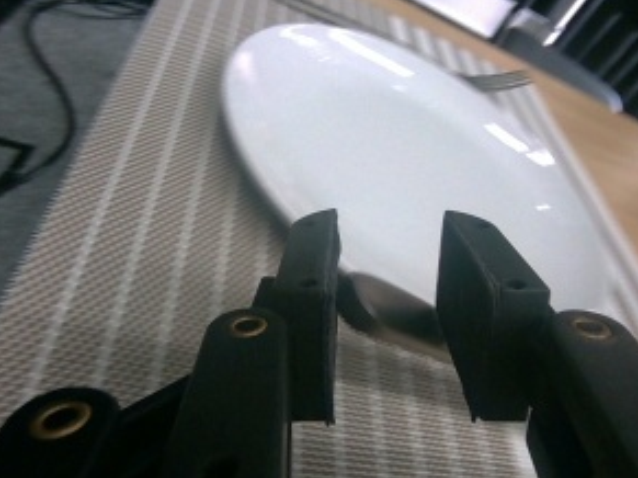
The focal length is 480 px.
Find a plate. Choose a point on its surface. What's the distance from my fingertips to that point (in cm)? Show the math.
Where the fingertips would meet: pixel (389, 264), depth ≈ 11.2 cm
Plate: pixel (371, 139), depth ≈ 23.9 cm
Ahead = object depth − fingertip depth = 23.9 − 11.2 = 12.7 cm
Right of the fingertips ≈ 0.3 cm
Down from the fingertips ≈ -5.5 cm
Distance = √(ahead² + right² + down²) = √(12.7² + 0.3² + (-5.5)²) = 13.8 cm
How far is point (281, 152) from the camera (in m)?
0.193
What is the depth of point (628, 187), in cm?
37.7
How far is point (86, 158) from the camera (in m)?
0.154
